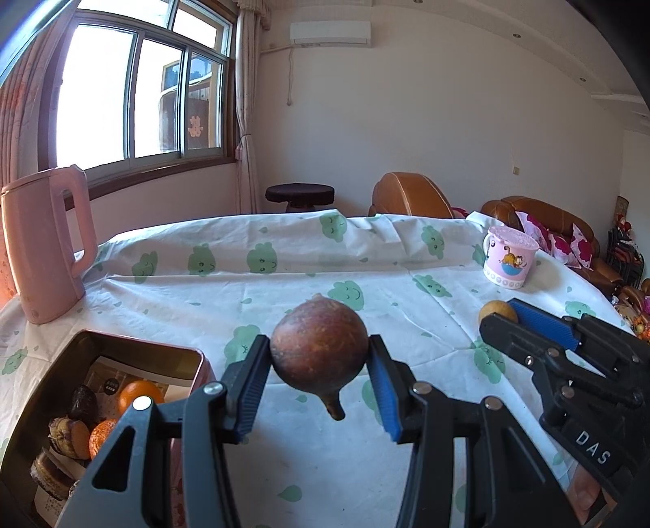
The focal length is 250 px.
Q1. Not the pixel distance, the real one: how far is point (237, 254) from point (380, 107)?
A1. 2.35 metres

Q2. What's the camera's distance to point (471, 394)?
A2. 0.17 metres

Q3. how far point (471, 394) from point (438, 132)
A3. 2.54 metres

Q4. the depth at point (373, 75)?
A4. 1.76 metres

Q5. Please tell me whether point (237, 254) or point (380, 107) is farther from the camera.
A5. point (380, 107)

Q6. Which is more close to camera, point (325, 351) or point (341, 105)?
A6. point (325, 351)

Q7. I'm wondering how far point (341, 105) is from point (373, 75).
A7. 0.47 metres

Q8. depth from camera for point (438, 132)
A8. 1.92 metres

